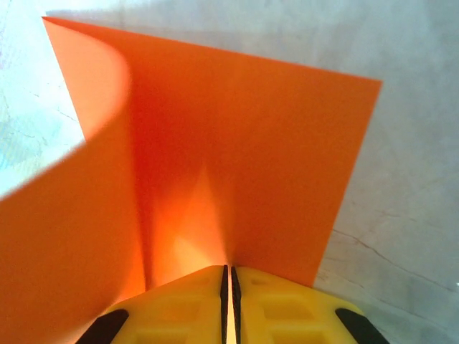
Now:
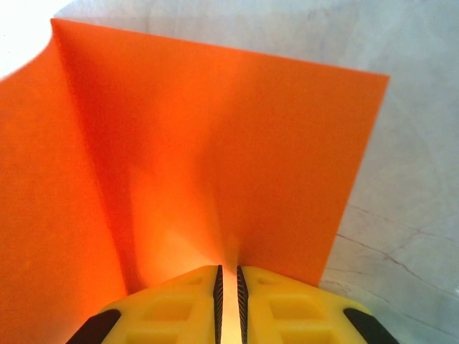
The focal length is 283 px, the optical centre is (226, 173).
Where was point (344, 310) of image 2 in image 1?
on the gripper
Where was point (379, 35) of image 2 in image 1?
[329, 17]
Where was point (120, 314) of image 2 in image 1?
on the gripper
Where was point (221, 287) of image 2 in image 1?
moved
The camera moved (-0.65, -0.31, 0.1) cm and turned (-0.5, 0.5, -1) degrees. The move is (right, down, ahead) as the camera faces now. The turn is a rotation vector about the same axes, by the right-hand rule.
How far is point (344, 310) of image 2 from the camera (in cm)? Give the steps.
In image 1: it moves with the camera, so can't triangulate
Depth by eye ≈ 6.0 cm
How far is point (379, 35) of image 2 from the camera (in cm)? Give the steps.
In image 1: (329, 17)
Lens distortion: small
Without the rotation = (329, 17) rotated by (0.5, -0.5, 1) degrees = (329, 16)
Disparity in x = 329 - 379 = -50 px
Pixels from centre = 329 - 226 = 103 px
Depth = (focal length * move right - pixels from centre * move ahead) / disparity = (283 * (-0.65) - 103 * 0.1) / (-50) = (-183.95 - 10.3) / (-50) = -194.25 / (-50) = 3.9 cm
